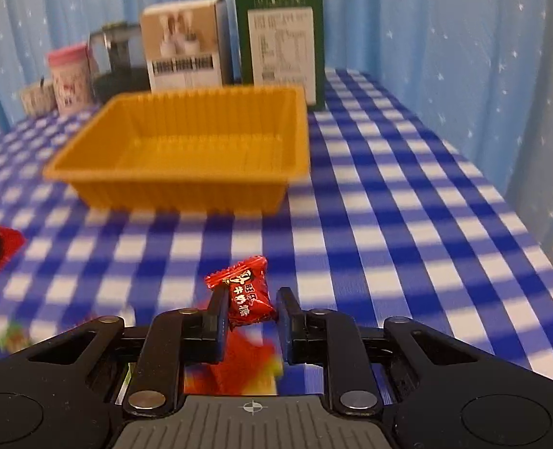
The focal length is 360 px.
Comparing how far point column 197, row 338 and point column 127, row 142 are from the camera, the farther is point column 127, row 142.
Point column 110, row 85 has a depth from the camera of 60.3 centimetres.
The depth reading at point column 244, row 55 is 48.5 centimetres.
